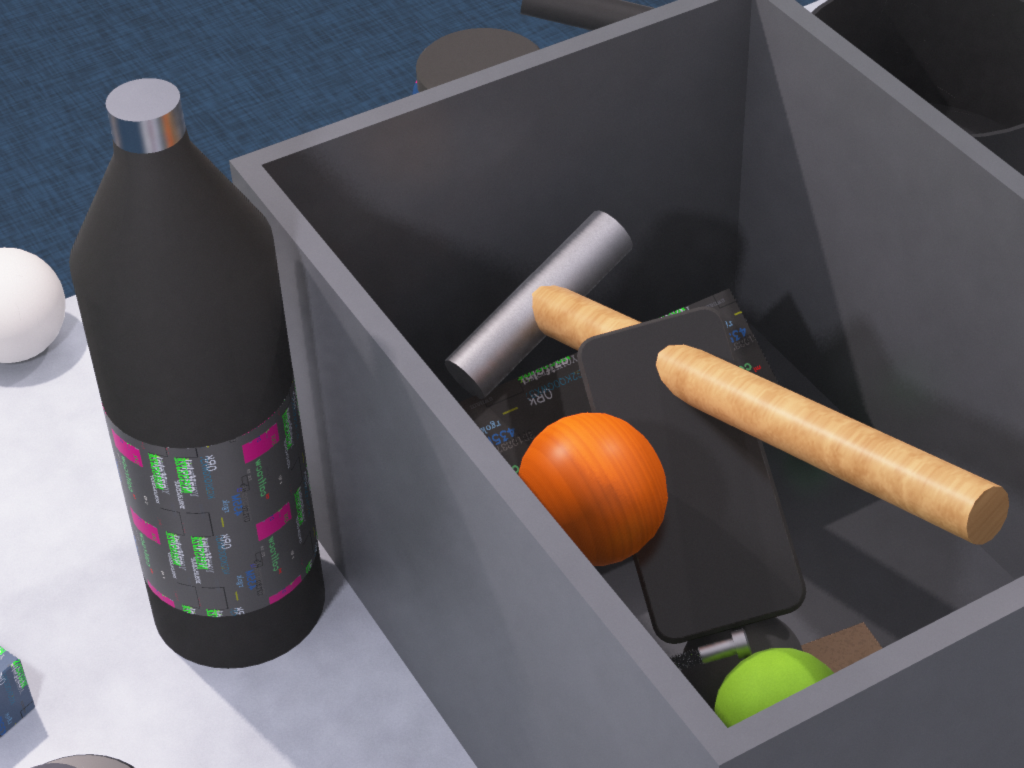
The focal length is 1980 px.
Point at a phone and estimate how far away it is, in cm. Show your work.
Position in the image: (710, 483)
Edges: (648, 321), (735, 627)
Apparent size = sqrt((735 - 648)^2 + (627 - 321)^2) = 318 px
Real size: about 14.5 cm
Distance from the camera = focal length * real size / apparent size = 1980 * 14.5 / 318 = 90.3 cm
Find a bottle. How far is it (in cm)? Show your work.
Position in the image: (198, 390)
Edges: (100, 395), (289, 350)
Apparent size = sqrt((289 - 100)^2 + (395 - 350)^2) = 194 px
Real size: about 8.5 cm
Distance from the camera = focal length * real size / apparent size = 1980 * 8.5 / 194 = 86.8 cm
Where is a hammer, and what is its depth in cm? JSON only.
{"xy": [722, 390], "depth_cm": 87.4}
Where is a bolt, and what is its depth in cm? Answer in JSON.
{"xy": [716, 651], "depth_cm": 85.1}
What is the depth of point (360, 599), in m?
1.012
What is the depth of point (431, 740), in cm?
94.8
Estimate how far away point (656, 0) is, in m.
2.597
